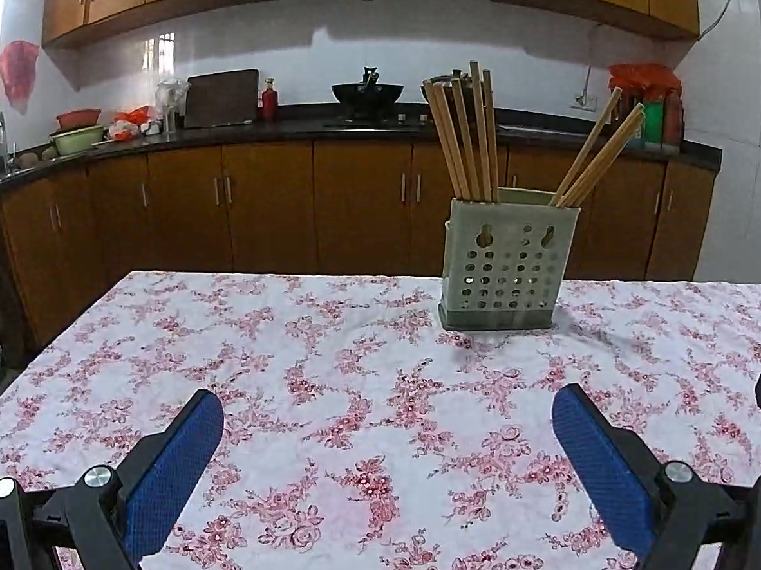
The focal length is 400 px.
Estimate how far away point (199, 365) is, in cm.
34.7
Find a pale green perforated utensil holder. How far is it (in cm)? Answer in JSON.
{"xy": [505, 257], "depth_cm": 39.1}
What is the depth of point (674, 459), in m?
0.237
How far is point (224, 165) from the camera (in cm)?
146.9
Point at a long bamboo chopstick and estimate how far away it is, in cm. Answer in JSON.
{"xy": [494, 173], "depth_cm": 35.0}
